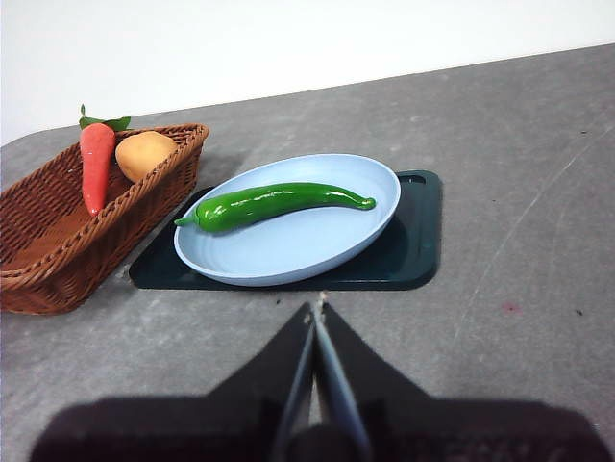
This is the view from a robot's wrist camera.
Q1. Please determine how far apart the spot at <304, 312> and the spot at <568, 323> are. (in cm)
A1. My estimate is 20.1 centimetres.

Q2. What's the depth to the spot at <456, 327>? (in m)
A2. Its depth is about 0.266 metres.

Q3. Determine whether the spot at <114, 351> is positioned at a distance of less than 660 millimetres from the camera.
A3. yep

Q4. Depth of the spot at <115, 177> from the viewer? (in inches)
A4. Roughly 20.0 inches.

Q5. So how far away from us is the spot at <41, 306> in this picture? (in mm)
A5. The depth is 347 millimetres.

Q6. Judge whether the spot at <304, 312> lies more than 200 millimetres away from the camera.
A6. nope

